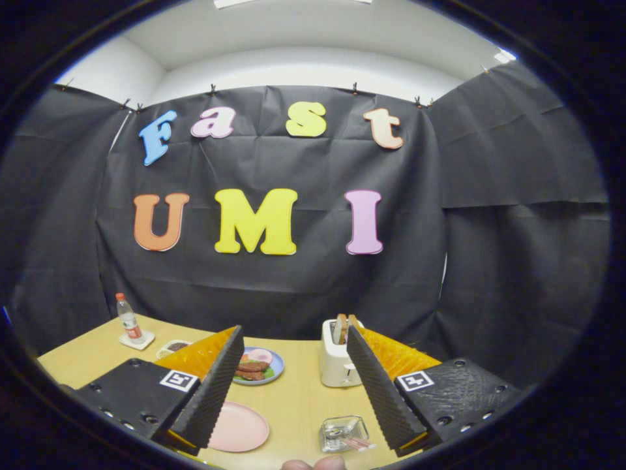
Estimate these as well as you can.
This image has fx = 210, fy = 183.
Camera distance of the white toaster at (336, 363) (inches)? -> 15.9 inches
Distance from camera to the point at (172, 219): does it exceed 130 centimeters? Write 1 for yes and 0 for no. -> 0
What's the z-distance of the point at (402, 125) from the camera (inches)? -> 34.1 inches
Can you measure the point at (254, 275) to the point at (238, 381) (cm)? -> 48.8 centimeters
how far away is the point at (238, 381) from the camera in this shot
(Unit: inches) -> 15.9 inches
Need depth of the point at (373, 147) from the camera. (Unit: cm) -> 86.7 centimeters
